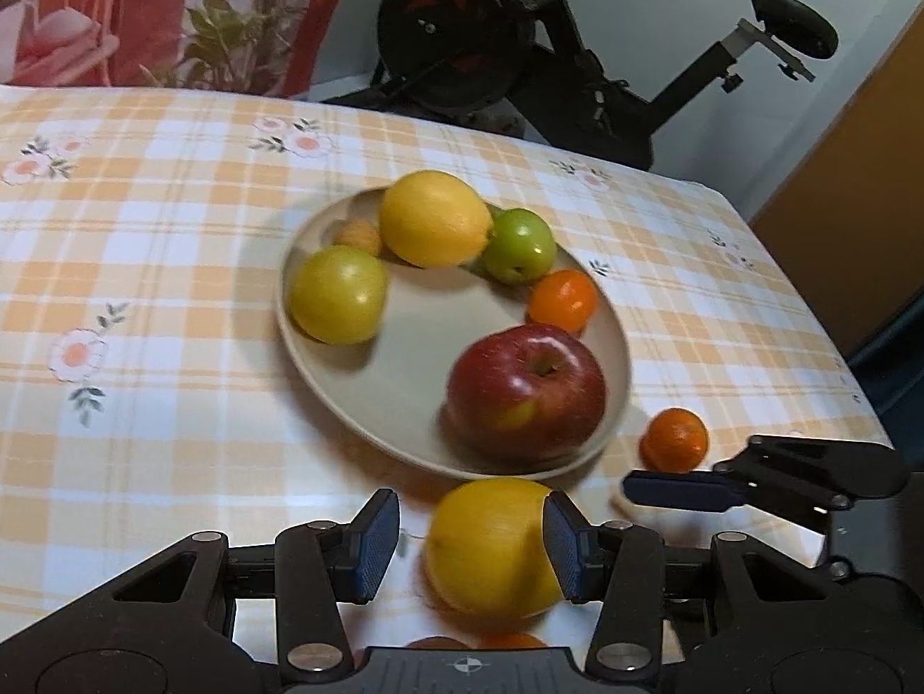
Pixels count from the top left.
Measured in 3D, the distance from the exercise bike at (458, 15) to the lemon at (435, 220) is 117.2 cm.
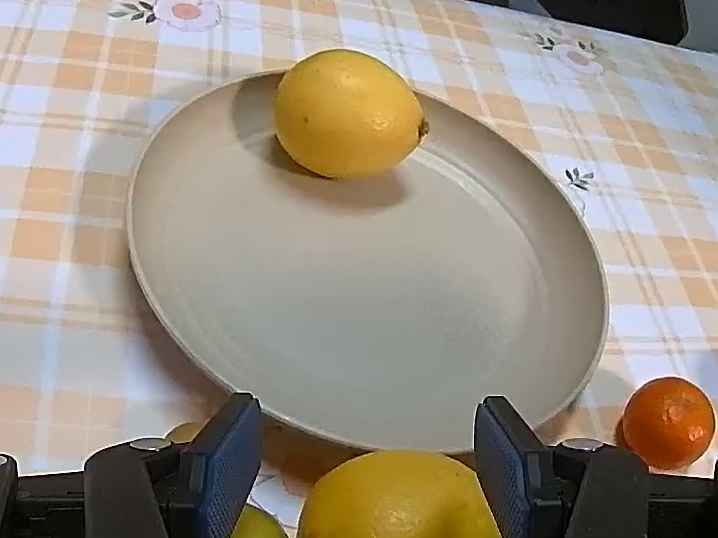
Measured in 3D, the distance from the large yellow lemon at (344, 115) to the round beige plate at (428, 286) is 7.8 cm.
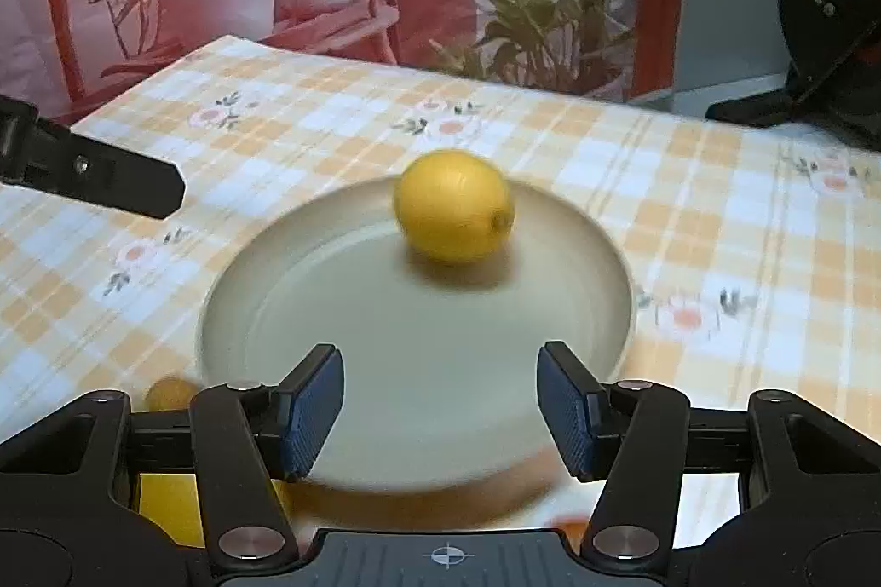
Measured in 3D, the distance from the round yellow lemon at (452, 205) to the shallow beige ceramic plate at (438, 348) is 6.6 cm.
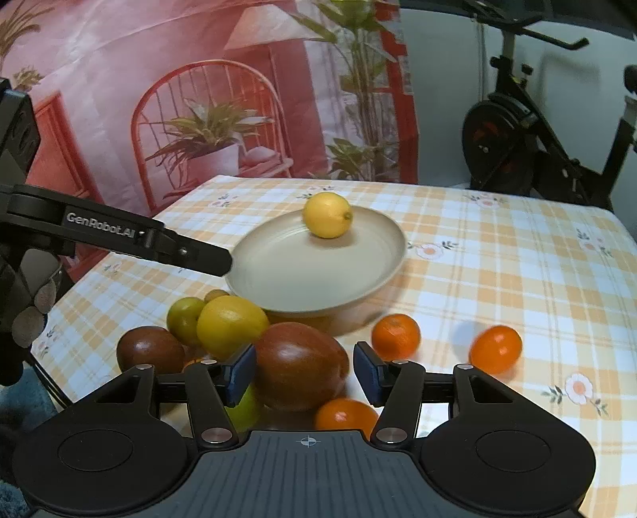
Measured in 3D, the distance from the shallow beige ceramic plate at (288, 270) to the round yellow lemon at (328, 214) is 7.7 cm.
